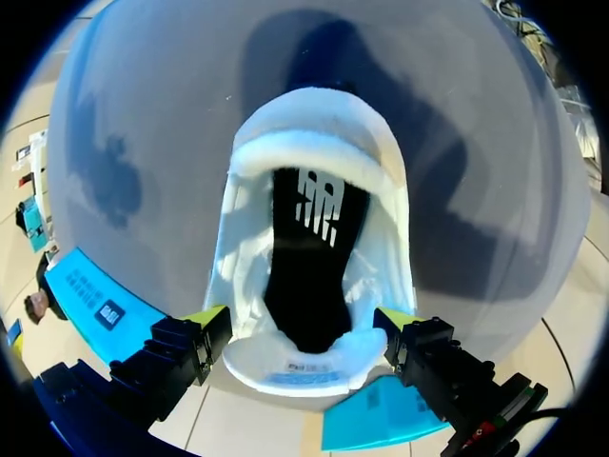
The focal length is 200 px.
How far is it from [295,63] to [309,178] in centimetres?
10.4

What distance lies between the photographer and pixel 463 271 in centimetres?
18.4

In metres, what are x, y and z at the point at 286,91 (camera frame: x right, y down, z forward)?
(-0.013, -0.112, 0.131)

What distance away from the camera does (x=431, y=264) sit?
18.4 cm

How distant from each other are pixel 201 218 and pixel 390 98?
20.8 cm

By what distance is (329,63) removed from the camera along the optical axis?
0.118 meters

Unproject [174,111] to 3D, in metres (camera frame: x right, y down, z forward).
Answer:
(-0.126, -0.119, 0.141)

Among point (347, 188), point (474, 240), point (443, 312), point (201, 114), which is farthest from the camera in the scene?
point (443, 312)

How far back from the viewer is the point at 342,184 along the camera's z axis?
4.62 inches

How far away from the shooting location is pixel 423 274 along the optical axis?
0.190 m

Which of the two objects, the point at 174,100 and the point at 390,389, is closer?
the point at 174,100

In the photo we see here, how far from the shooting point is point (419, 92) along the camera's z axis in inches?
4.63

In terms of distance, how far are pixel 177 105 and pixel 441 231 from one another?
0.950 ft

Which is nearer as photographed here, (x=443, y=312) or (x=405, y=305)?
(x=405, y=305)

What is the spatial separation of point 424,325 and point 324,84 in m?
0.170

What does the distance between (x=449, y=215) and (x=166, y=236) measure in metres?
0.311

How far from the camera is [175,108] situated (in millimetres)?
139

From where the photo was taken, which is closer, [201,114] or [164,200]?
[201,114]

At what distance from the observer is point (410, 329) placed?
0.068 meters

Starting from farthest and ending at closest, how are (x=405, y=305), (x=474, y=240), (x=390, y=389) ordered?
(x=390, y=389) → (x=474, y=240) → (x=405, y=305)

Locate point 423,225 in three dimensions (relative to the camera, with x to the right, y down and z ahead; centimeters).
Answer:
(11.5, -0.8, 16.8)

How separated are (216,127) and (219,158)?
2.9cm

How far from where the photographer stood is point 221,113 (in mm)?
142
